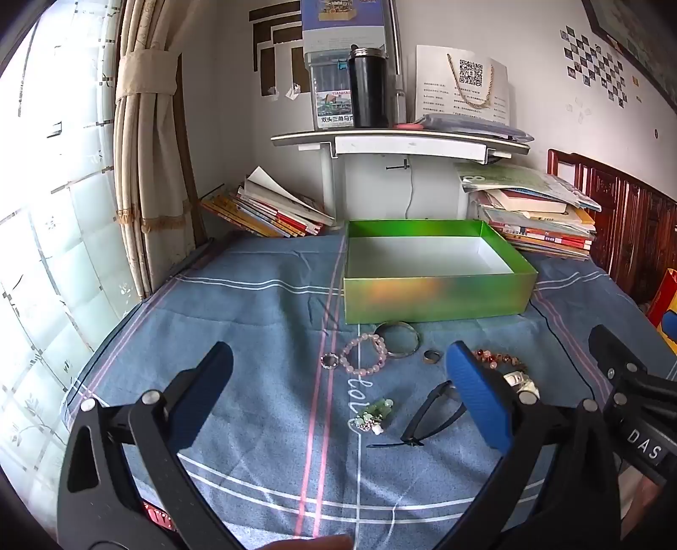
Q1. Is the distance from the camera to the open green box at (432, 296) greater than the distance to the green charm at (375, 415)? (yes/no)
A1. Yes.

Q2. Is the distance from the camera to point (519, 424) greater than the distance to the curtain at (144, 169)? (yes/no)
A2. No.

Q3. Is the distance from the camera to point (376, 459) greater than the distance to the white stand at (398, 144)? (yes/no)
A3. No.

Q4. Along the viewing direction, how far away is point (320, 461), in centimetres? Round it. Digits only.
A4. 18

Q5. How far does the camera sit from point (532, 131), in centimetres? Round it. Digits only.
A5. 53

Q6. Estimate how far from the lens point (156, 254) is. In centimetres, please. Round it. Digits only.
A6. 41

